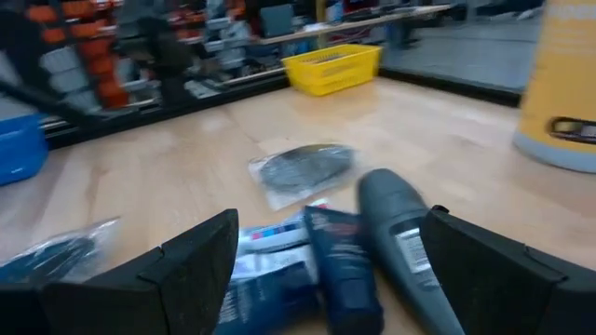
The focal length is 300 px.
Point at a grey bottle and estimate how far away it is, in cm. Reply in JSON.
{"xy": [400, 236], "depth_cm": 17.1}
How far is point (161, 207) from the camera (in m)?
0.284
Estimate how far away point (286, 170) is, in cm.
30.6
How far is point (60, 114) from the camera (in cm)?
45.8
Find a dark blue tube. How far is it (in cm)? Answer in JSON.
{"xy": [344, 265], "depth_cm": 16.6}
